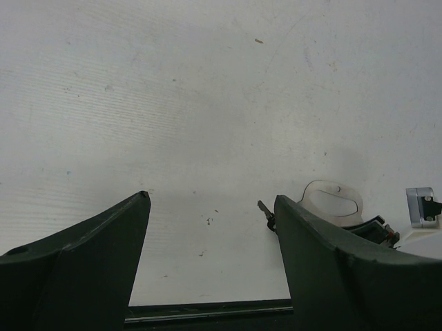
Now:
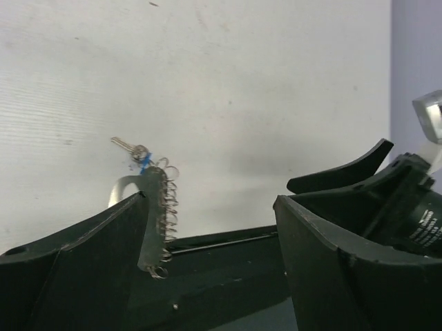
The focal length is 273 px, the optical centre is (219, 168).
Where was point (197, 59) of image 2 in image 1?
[296, 103]
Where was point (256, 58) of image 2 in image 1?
[363, 102]
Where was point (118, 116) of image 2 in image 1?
[203, 166]
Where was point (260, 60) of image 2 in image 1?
[368, 105]
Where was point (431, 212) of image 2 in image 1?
out of view
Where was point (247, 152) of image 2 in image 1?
[336, 210]
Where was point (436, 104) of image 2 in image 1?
moved
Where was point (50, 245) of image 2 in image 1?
on the gripper
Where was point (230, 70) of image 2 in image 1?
[331, 116]
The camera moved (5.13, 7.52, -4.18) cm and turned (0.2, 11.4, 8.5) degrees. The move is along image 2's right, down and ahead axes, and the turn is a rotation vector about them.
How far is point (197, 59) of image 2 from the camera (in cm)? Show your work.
In image 1: (296, 103)
Lens distortion: small
Without the rotation = (296, 103) rotated by (-0.2, -11.4, -8.5) degrees = (230, 100)
Parallax in y = 100 - 59 = 41 px
Pixels from centre = 100 - 168 = -68 px
Depth = (focal length * move down - pixels from centre * move ahead) / parallax = (273 * 7.52 - (-68) * (-4.18)) / 41 = (2052.96 - 284.24) / 41 = 1768.72 / 41 = 43.1 cm
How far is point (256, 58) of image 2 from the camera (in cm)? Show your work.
In image 1: (363, 102)
Lens distortion: small
Without the rotation = (363, 102) rotated by (-0.2, -11.4, -8.5) degrees = (289, 93)
Parallax in y = 93 - 58 = 35 px
Pixels from centre = 93 - 168 = -75 px
Depth = (focal length * move down - pixels from centre * move ahead) / parallax = (273 * 7.52 - (-75) * (-4.18)) / 35 = (2052.96 - 313.5) / 35 = 1739.46 / 35 = 49.7 cm
